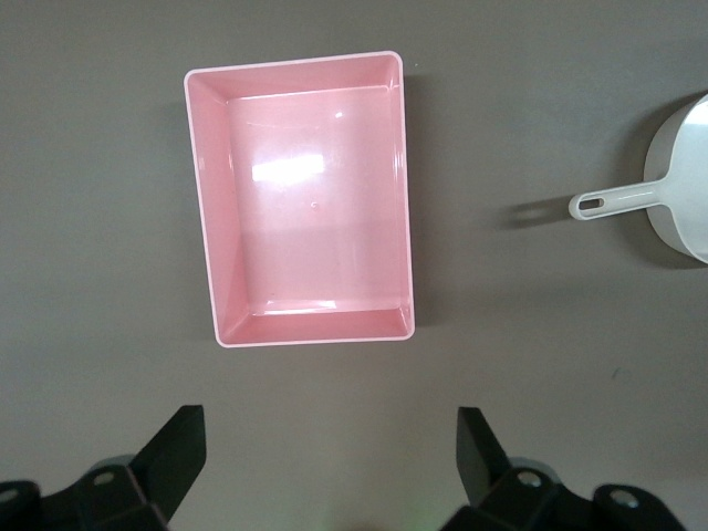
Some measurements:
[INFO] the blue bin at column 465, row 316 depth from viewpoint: not in this picture
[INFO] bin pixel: column 310, row 199
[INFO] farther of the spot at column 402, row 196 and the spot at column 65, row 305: the spot at column 65, row 305
